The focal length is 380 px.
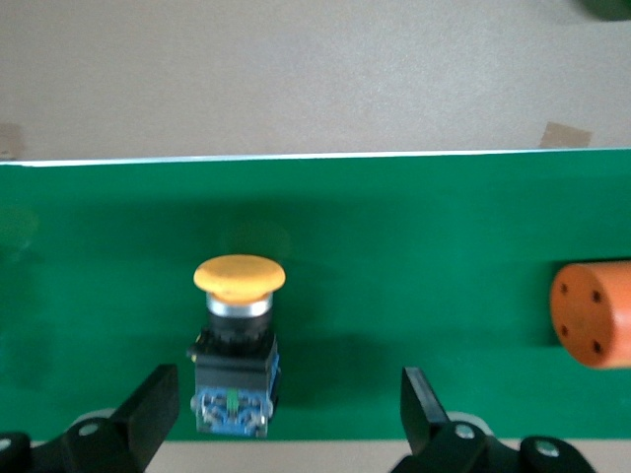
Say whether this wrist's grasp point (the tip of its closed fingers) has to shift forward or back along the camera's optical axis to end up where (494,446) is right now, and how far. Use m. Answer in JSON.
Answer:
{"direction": "back", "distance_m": 0.062}

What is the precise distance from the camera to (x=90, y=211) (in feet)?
0.576

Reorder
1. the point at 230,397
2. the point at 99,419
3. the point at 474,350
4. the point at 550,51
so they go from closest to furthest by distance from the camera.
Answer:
1. the point at 99,419
2. the point at 230,397
3. the point at 474,350
4. the point at 550,51

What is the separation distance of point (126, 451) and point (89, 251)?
10.9cm

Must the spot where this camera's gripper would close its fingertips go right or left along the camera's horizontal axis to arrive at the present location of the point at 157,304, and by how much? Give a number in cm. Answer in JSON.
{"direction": "left", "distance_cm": 6.8}

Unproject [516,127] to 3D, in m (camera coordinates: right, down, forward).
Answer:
(0.120, -0.067, 0.230)

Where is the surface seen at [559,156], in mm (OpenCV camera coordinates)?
(106, -36, 166)

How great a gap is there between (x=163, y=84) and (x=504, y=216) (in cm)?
20.4

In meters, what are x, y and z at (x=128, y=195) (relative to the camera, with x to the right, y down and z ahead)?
(-0.087, -0.019, 0.174)

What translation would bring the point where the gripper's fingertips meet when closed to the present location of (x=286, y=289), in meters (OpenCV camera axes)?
(-0.004, -0.035, 0.019)

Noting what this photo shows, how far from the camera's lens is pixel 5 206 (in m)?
0.175

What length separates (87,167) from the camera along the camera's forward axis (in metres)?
0.171

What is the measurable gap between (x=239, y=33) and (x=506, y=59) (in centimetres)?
15.7

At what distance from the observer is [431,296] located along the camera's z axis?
18.2 centimetres

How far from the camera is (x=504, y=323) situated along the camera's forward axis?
18.4 cm

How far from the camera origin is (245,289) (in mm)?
164

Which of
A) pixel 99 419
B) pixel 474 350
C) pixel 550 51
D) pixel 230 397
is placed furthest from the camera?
pixel 550 51

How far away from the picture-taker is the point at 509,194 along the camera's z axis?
0.171 metres

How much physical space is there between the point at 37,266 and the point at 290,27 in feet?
0.607

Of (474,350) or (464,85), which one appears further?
(464,85)

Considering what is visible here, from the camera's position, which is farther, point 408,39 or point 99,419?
point 408,39

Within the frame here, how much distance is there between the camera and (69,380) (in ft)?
0.645

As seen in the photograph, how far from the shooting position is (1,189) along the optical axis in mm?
173

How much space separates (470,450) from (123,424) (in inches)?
3.87

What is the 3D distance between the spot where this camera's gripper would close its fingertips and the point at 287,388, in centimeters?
3.6

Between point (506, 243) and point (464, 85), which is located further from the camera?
point (464, 85)

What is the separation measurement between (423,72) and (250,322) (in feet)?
0.568
